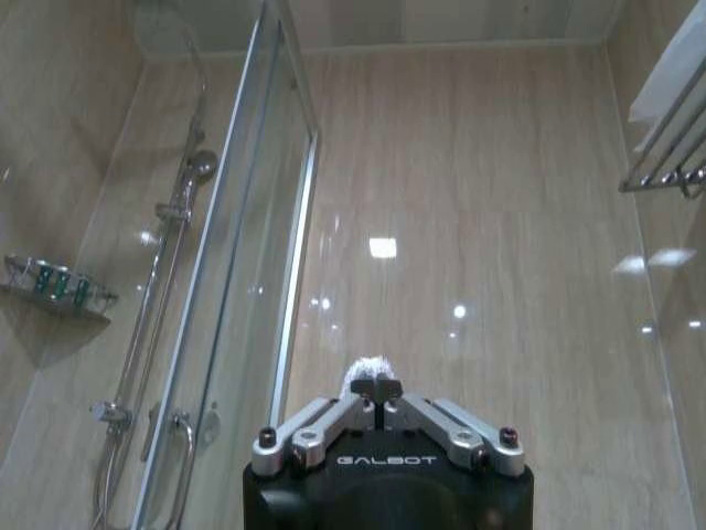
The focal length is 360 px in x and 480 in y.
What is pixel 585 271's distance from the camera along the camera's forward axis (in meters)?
1.116

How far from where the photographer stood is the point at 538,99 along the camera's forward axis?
52.81 inches

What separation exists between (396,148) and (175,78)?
1.047 meters

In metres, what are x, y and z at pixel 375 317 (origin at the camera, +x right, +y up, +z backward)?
(0.065, -0.108, -1.152)

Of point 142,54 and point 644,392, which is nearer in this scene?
point 644,392

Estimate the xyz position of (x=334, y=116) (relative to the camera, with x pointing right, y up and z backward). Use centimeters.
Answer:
(-8.2, 46.8, -143.3)

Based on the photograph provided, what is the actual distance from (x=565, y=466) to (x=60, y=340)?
64.90 inches

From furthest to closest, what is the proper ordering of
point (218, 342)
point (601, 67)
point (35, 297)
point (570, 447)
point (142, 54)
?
point (142, 54)
point (601, 67)
point (35, 297)
point (570, 447)
point (218, 342)

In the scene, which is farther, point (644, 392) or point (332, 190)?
point (332, 190)

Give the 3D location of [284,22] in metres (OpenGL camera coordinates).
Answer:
(-0.208, 0.547, -1.043)

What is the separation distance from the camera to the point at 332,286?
120.1cm

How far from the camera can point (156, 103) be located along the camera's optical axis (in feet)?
5.164

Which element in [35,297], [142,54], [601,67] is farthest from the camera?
[142,54]

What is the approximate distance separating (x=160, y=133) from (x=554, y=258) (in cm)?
156.7

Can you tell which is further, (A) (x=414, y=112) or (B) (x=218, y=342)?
(A) (x=414, y=112)

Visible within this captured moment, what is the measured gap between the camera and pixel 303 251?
4.050 ft

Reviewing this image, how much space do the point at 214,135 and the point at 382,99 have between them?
693 millimetres

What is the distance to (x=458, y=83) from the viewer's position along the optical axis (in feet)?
4.637

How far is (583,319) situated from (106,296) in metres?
1.587

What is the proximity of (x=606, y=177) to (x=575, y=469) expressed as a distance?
0.734 meters

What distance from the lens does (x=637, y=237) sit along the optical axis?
112.9 centimetres

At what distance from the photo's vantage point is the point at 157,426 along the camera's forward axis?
2.036 feet

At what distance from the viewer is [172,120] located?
152.9 centimetres
